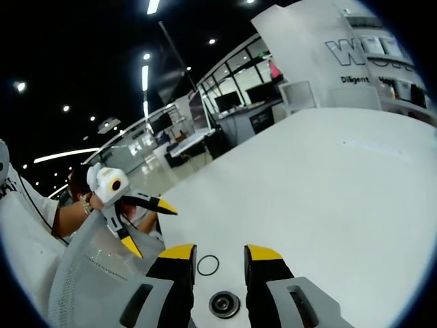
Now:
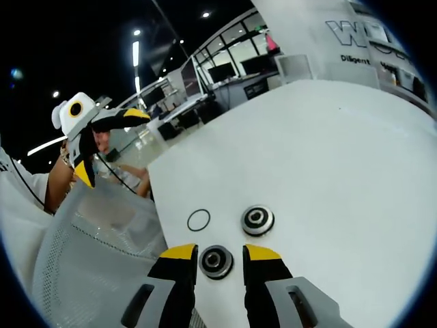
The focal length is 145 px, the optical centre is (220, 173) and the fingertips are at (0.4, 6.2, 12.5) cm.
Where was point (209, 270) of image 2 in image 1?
[218, 311]
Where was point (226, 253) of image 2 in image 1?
[234, 298]
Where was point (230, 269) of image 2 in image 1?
[237, 311]
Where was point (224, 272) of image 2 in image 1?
[232, 313]
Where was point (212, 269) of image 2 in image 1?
[221, 311]
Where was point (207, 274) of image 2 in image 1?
[217, 315]
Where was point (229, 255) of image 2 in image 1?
[236, 300]
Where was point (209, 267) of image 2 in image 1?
[218, 309]
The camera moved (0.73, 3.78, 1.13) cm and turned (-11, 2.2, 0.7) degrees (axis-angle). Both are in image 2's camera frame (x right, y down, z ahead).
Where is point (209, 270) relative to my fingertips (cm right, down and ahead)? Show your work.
Same point in image 1: (218, 311)
Lens distortion: too large to triangulate
Depth ≈ 14.0 cm
Right of the camera ≈ -1.3 cm
Down from the camera ≈ 11.1 cm
Offset = (right, down, depth) - fingertips = (-1.3, 11.1, 14.0) - (0.4, 6.2, 12.5) = (-1.7, 4.9, 1.5) cm
Between the fingers? no
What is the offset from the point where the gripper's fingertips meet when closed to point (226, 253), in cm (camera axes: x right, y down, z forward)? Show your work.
Same point in image 1: (234, 298)
Lens distortion: too large to triangulate
Depth ≈ 15.0 cm
Right of the camera ≈ 0.7 cm
Down from the camera ≈ 9.3 cm
Offset = (right, down, depth) - fingertips = (0.7, 9.3, 15.0) - (0.4, 6.2, 12.5) = (0.3, 3.1, 2.5) cm
Between the fingers? no
